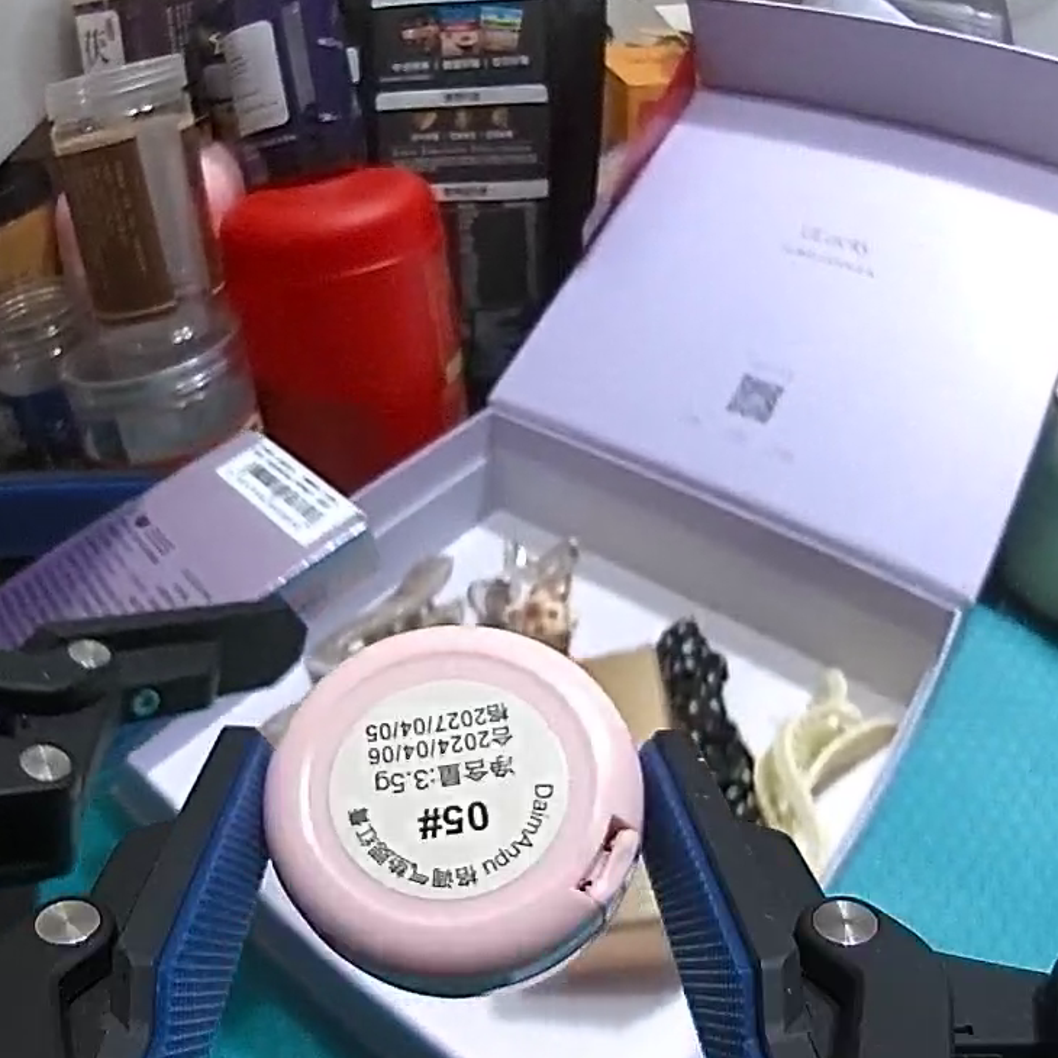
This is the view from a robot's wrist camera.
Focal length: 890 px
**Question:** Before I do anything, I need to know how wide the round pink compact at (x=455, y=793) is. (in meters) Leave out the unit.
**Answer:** 0.046

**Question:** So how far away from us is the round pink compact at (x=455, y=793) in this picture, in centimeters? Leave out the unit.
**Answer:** 10.4

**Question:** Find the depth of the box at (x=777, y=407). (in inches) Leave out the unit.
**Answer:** 13.1

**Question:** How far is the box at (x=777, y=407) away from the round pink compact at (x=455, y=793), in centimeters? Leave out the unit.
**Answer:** 27.3

